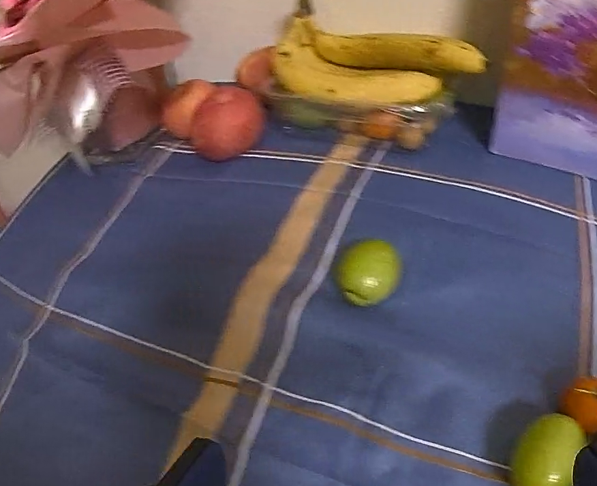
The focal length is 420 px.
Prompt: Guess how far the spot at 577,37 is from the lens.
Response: Maybe 10.8 inches.

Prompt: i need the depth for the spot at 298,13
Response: Depth: 16.1 inches.

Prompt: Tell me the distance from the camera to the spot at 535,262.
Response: That's 10.7 inches.

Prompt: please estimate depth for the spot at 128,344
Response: It's roughly 11.3 inches from the lens.

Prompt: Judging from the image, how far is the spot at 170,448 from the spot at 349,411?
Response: I'd say 4.5 inches.

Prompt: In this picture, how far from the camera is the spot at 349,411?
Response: 8.9 inches from the camera.

